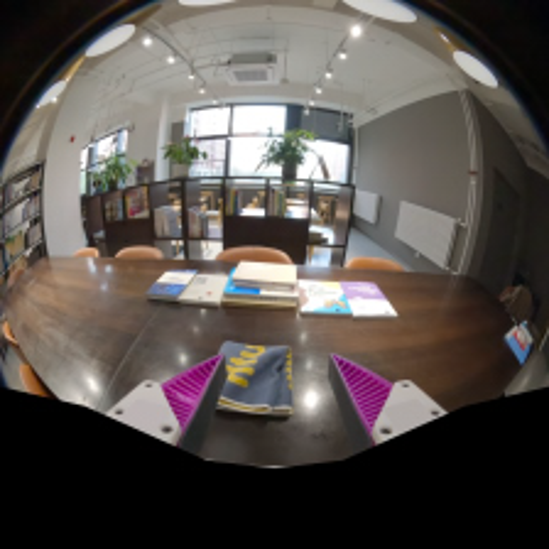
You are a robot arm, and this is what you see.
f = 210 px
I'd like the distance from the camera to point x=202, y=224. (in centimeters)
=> 184.7 cm
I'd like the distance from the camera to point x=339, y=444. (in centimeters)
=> 30.2 cm
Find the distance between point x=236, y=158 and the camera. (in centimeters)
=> 547.0 cm
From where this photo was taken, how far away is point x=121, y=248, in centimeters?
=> 192.1 cm
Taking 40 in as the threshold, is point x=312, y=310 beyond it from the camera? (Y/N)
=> N
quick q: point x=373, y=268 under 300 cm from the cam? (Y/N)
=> Y
